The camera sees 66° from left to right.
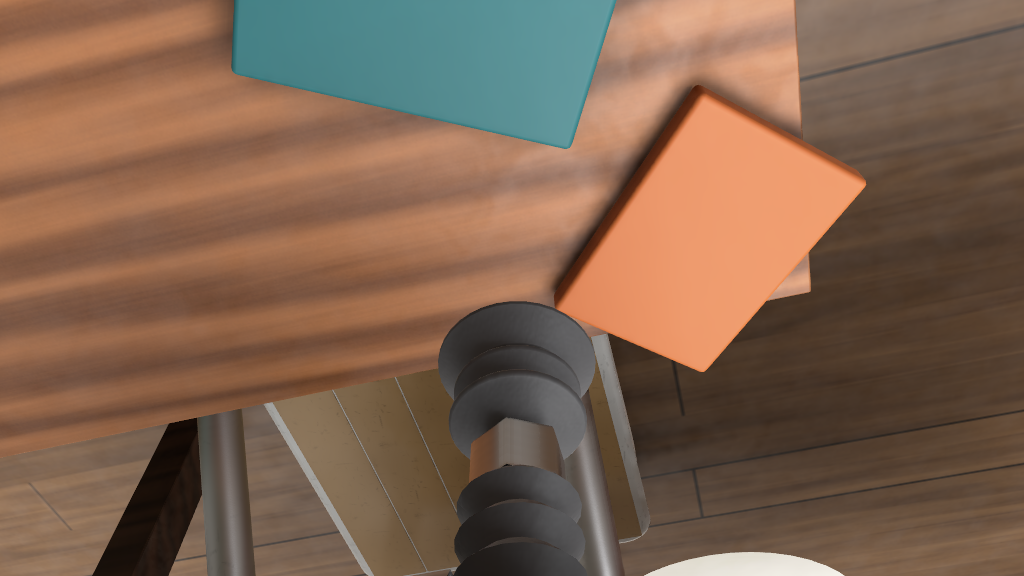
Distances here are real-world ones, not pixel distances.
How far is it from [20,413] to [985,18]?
113.6cm

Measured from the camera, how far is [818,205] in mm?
504

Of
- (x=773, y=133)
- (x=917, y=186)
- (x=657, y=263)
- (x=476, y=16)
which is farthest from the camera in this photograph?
(x=917, y=186)

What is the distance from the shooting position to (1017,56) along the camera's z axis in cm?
100.5

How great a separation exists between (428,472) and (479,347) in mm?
1160

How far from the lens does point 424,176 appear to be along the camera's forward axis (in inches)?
20.21

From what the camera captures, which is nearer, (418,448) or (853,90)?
(853,90)

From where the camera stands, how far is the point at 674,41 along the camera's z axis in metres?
0.46

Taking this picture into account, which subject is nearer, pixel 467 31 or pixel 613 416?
pixel 467 31

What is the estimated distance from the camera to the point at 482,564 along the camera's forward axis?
3.44 inches

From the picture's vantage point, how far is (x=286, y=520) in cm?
151.6

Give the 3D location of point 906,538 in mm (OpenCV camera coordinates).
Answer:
(783, 497, 1552)

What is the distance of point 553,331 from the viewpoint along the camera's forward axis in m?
0.12

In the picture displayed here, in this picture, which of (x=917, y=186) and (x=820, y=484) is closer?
(x=917, y=186)

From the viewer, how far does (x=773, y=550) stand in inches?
61.90

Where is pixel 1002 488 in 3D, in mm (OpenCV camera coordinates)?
(922, 377, 1470)

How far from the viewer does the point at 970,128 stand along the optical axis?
1.06m

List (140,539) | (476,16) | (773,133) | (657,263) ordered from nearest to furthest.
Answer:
(476,16) < (773,133) < (657,263) < (140,539)

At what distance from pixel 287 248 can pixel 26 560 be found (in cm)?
144.9

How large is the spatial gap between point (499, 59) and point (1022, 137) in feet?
3.12

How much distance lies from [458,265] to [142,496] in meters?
0.73

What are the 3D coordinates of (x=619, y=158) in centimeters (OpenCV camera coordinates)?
(7.0, -8.4, 50.6)

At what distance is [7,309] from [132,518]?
1.757 ft
